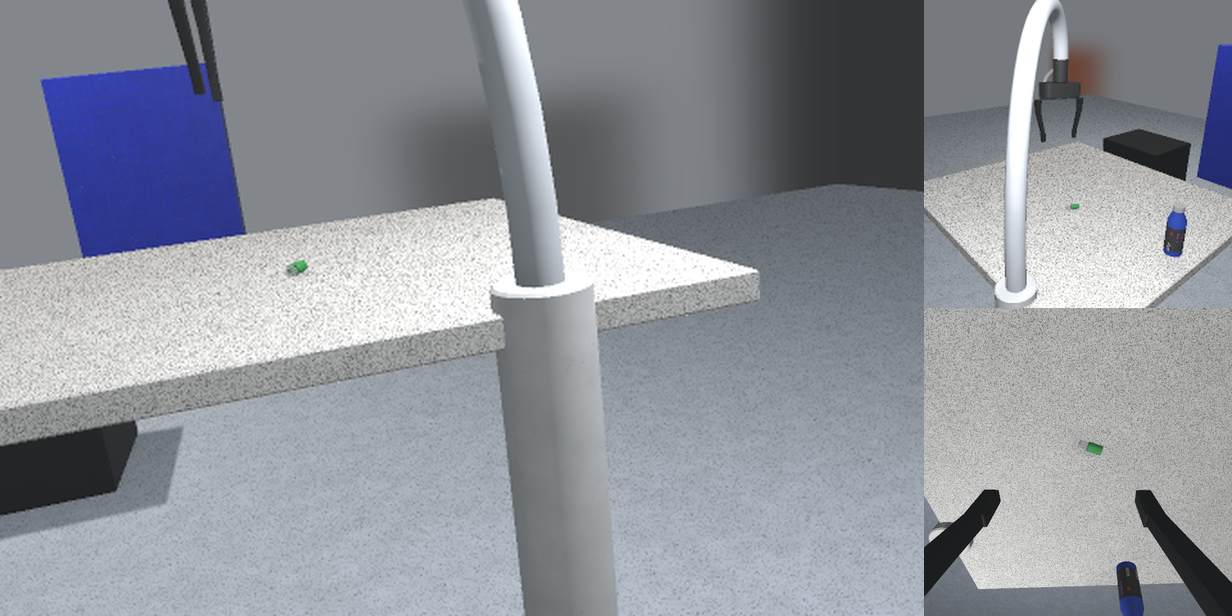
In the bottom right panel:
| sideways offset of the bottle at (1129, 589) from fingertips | right: 4.3 inches |
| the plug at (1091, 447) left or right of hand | right |
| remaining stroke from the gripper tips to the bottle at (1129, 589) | 6.2 inches |
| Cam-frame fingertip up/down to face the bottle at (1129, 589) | down |
